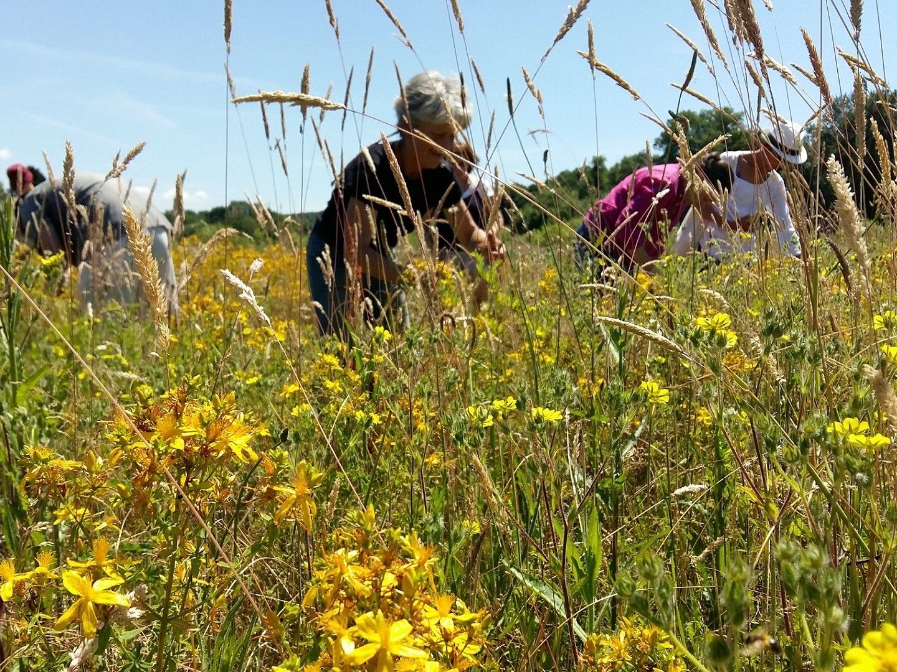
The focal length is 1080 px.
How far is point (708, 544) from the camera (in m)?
2.680
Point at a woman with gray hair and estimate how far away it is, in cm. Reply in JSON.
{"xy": [376, 213], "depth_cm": 437.3}
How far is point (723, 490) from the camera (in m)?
2.728
